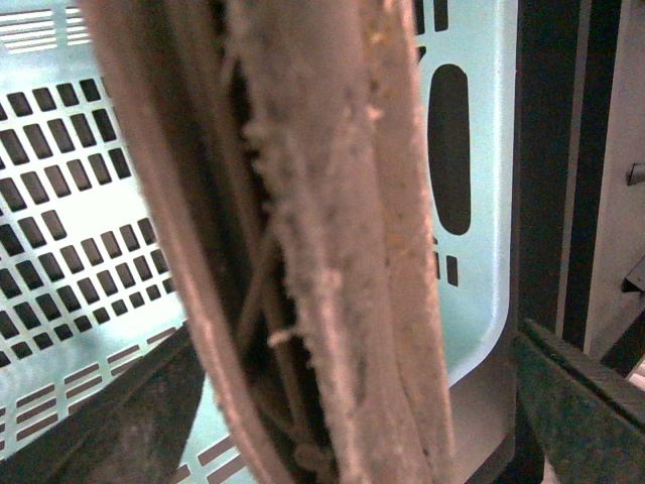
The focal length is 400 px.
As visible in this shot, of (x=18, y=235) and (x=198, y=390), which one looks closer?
(x=198, y=390)

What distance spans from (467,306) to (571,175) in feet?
1.284

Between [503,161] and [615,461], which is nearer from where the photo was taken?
[615,461]

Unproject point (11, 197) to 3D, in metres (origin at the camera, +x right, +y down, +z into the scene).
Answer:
(-0.201, -0.032, 0.257)

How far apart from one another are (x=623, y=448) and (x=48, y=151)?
31.6 centimetres

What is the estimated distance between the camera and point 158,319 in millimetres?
327

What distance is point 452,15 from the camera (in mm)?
239

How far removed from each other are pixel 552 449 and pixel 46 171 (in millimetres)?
306

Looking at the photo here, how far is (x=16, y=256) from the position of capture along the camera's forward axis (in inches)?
10.48

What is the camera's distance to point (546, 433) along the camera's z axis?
80 mm

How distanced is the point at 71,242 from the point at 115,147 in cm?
7.4

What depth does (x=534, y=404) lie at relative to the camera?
0.084 m

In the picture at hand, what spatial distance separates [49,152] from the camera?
0.859ft

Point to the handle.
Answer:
[323, 202]

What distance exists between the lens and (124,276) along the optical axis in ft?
1.014

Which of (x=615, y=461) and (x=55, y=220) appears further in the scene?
(x=55, y=220)

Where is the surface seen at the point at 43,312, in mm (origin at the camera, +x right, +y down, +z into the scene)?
(-199, 47, 284)

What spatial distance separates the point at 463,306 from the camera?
0.309 m
